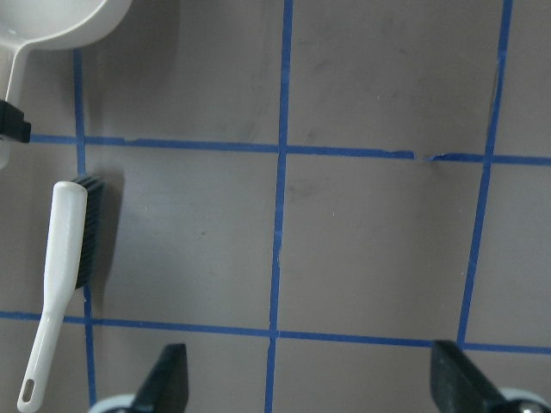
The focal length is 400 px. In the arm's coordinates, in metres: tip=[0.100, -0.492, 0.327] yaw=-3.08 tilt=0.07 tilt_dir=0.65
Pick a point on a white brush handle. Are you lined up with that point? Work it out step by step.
White brush handle: at (67, 215)
Where the gripper would land: (304, 218)
Gap right in the picture ~ -0.261 m
Gap up in the picture ~ 0.016 m
Picture right, in the arm's axes = (cos(yaw), sin(yaw)) = (cos(-3.08), sin(-3.08)) = (-0.998, -0.062)
Picture up, in the arm's axes = (-sin(yaw), cos(yaw)) = (0.062, -0.998)
Move = gap right * picture right + gap up * picture up = -0.261 * (-0.998, -0.062) + 0.016 * (0.062, -0.998) = (0.261, 0.000) m
Target = tip + move = (0.100, -0.492) + (0.261, 0.000) = (0.361, -0.492) m
Length of the move = sqrt(0.261**2 + 0.000**2) = 0.261 m
Lined up (within 0.02 m)? 0.261 >= 0.02, so no
